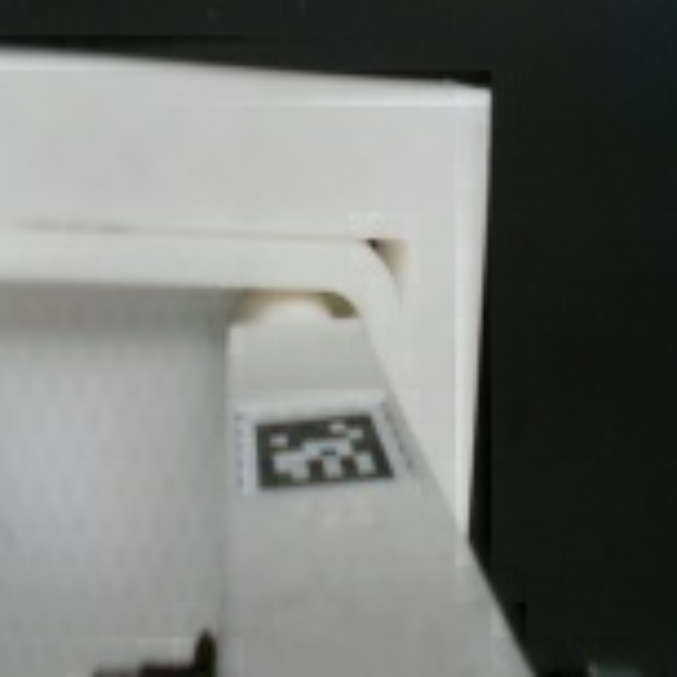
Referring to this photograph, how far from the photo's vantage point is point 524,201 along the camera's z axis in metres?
0.204

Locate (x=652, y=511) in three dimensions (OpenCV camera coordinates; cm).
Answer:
(10.0, 3.1, 22.5)

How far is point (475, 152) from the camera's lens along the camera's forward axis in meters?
0.170

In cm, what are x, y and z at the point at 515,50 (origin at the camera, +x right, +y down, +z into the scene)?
(5.0, -4.5, 19.8)

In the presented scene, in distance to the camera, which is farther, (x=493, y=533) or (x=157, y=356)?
(x=493, y=533)

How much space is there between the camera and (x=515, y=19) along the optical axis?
0.197m

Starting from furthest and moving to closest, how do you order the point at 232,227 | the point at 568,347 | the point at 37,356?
1. the point at 568,347
2. the point at 37,356
3. the point at 232,227

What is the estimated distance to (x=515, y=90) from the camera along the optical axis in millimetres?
199

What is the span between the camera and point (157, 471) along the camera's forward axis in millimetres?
193

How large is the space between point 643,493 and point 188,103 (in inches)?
6.20

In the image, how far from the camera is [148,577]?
196 millimetres

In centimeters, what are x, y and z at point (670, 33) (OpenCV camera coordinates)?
(9.6, -5.0, 20.5)

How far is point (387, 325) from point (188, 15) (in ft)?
0.226

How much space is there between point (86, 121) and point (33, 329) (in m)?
0.046

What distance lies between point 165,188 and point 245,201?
0.018 m

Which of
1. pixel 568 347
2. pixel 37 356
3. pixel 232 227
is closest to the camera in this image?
pixel 232 227

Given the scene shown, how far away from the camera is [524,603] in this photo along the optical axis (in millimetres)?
222

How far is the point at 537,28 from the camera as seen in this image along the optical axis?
19.8 centimetres

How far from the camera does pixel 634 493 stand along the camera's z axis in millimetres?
223

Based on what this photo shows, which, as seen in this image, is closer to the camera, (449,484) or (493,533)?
(449,484)

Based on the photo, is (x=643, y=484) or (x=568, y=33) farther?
(x=643, y=484)

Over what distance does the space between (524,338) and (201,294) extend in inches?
3.75

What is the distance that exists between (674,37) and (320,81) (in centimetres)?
11.1
